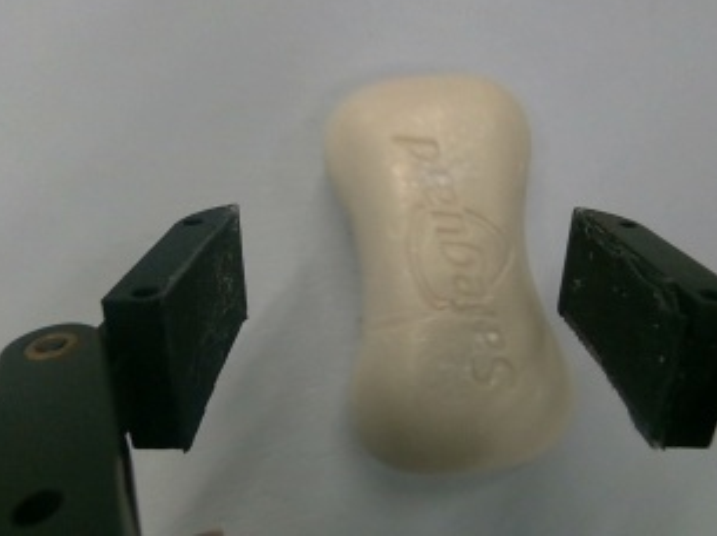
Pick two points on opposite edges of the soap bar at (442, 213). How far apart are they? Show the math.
Real size ≈ 9.1 cm
Edges: (428, 75), (468, 468)
Size in the image = √((468 − 428)² + (468 − 75)²) = 395 px
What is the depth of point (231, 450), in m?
0.13
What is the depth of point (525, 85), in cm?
15.1
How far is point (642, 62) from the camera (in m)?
0.15
